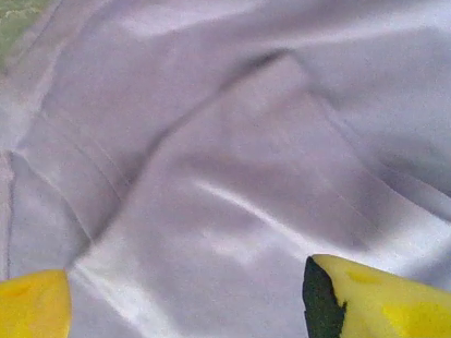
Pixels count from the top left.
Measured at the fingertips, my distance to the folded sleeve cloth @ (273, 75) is 9.4 cm.
